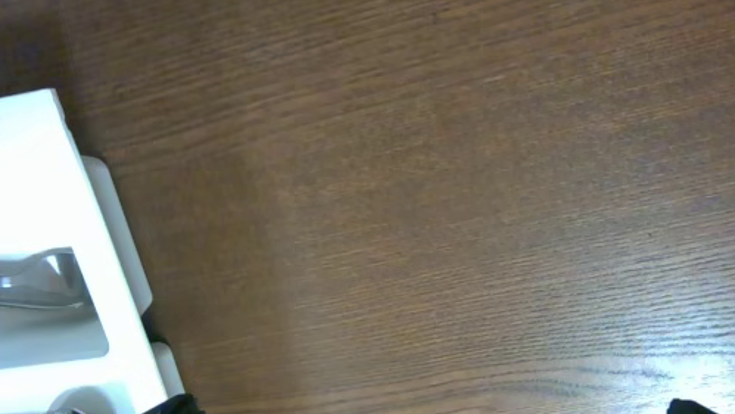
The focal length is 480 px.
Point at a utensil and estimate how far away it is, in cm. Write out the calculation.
Location: (39, 282)
Edges: (26, 258), (26, 307)
Apparent size = 307 - 258 = 49 px
Actual size ≈ 2.7 cm
Depth = focal length · actual size / apparent size = 480 · 2.7 / 49 = 26.4 cm
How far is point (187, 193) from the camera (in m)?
0.245
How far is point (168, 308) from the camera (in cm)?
26.4
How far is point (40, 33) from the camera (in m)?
0.228
